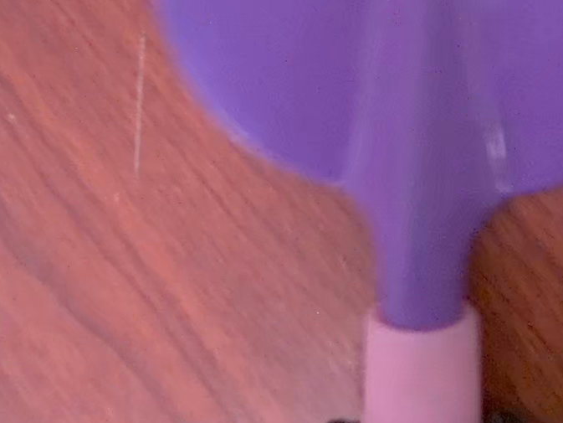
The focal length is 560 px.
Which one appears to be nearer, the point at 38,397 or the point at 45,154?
the point at 45,154

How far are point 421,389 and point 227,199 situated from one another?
49 mm

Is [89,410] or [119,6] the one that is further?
[89,410]

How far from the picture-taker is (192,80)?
4.04 inches

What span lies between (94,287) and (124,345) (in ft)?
0.04

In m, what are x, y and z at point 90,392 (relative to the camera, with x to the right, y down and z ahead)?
(-0.040, 0.037, 0.150)

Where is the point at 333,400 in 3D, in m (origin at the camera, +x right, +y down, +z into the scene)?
(0.011, 0.033, 0.112)

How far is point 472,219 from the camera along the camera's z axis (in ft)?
0.25

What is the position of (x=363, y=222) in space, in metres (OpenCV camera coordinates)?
(0.014, 0.002, 0.095)

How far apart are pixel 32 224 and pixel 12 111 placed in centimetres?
2.3

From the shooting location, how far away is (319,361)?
11.1 centimetres

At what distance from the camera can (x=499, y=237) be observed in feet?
0.27

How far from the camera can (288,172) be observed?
0.330ft

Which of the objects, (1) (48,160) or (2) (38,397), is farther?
(2) (38,397)

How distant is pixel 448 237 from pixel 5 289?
0.11 metres

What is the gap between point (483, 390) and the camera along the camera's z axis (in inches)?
3.68

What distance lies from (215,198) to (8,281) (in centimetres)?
6.5

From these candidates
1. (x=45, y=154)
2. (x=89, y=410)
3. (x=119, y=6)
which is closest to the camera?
(x=119, y=6)

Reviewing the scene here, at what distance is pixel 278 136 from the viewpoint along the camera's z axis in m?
0.10

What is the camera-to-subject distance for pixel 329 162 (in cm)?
9.0

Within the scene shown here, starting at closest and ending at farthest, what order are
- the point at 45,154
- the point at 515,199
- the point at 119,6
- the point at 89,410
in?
the point at 515,199 → the point at 119,6 → the point at 45,154 → the point at 89,410

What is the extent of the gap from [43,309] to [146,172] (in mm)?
48

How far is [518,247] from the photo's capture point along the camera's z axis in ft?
0.27
